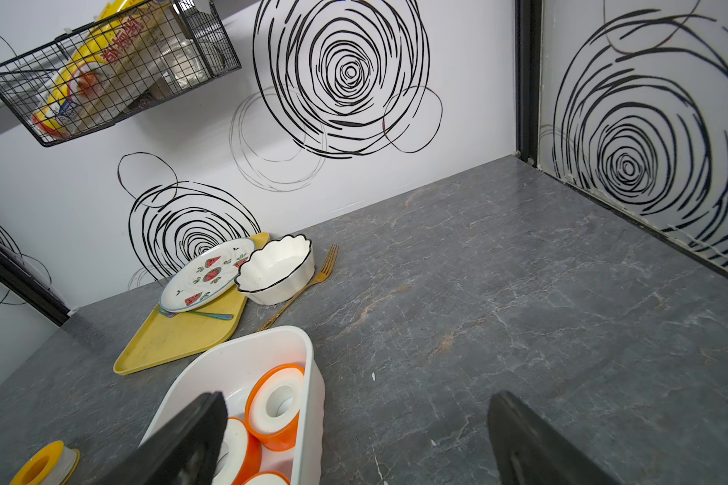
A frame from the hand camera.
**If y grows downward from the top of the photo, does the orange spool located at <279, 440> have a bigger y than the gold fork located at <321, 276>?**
yes

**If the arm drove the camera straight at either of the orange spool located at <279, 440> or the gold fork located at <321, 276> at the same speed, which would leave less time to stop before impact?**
the orange spool

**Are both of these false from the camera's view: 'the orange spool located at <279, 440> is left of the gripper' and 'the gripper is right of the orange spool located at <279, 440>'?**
no

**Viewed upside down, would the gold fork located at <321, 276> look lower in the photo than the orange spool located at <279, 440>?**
yes

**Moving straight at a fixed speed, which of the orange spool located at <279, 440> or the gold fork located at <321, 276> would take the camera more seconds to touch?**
the gold fork

